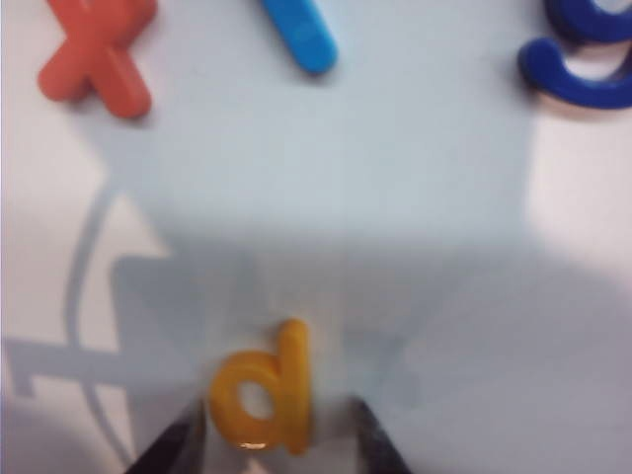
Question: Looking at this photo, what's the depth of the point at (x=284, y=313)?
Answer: Roughly 9.7 centimeters.

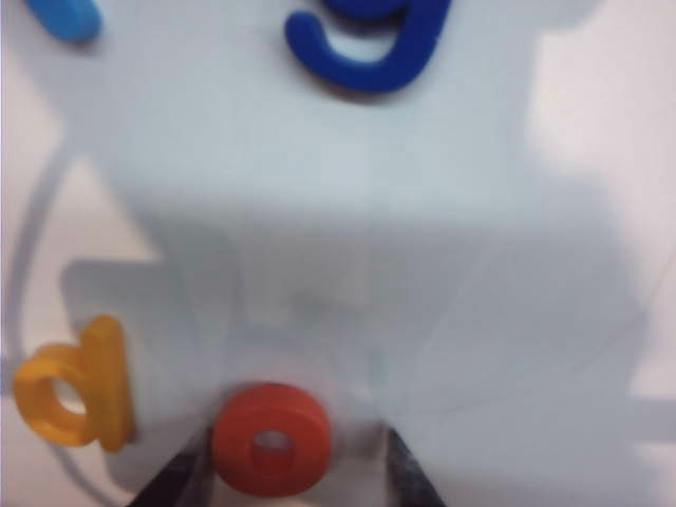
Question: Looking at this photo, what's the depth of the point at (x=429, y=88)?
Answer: Roughly 7.4 centimeters.

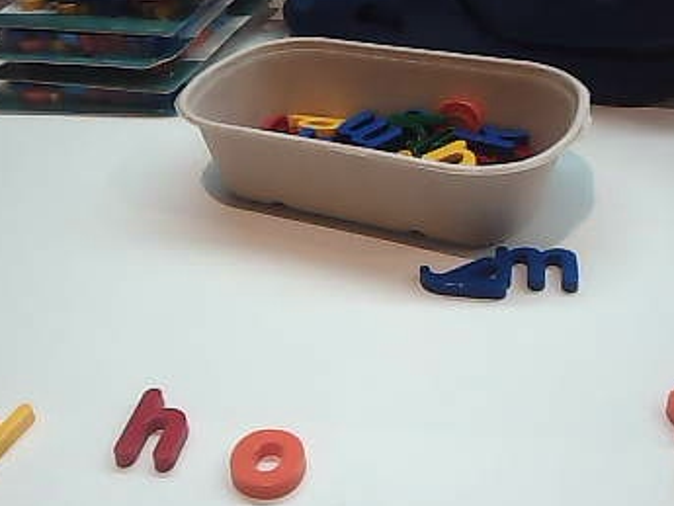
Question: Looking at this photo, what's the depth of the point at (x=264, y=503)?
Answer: Roughly 28.2 centimeters.

